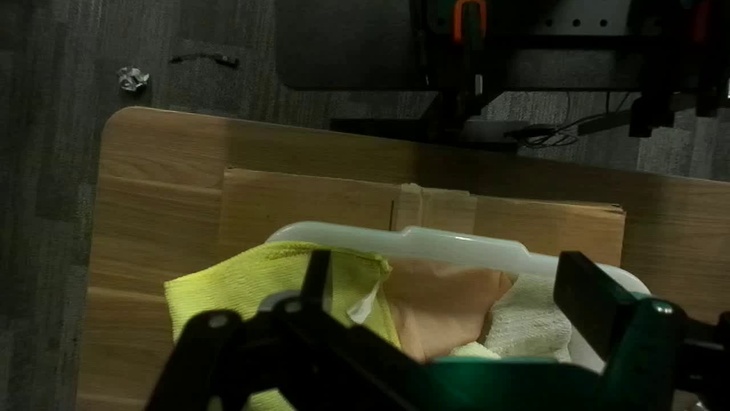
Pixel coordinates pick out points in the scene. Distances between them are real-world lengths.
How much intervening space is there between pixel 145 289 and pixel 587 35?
0.649m

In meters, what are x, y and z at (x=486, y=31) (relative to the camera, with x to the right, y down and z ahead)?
(0.110, -0.161, 0.384)

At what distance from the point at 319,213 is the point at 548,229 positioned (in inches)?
8.08

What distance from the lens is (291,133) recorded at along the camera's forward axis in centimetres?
64.4

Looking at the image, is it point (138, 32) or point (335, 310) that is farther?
point (138, 32)

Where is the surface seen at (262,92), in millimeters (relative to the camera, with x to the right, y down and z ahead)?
(-339, -379, 1371)

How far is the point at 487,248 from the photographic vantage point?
27.5cm

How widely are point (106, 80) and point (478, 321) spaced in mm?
1505

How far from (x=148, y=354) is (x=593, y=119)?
0.740 m

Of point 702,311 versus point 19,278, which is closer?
point 702,311

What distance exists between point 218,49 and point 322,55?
1.120 m

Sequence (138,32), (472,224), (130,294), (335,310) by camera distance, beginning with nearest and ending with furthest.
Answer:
(335,310), (472,224), (130,294), (138,32)

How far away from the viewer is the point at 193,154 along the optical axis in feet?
2.068

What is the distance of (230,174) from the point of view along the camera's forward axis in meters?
0.374

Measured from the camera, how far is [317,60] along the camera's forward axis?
0.409 metres

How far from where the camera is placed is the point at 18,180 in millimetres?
1400

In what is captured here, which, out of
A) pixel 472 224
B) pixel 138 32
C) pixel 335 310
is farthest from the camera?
pixel 138 32

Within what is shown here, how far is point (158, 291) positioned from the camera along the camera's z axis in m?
0.625

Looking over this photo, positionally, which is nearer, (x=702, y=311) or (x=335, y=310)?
(x=335, y=310)

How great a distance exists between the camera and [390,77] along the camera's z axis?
1.342ft

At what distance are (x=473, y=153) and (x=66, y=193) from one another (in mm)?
1387

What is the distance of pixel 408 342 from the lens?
322mm

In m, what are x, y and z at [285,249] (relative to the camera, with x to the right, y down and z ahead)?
(-0.052, 0.027, 0.269)
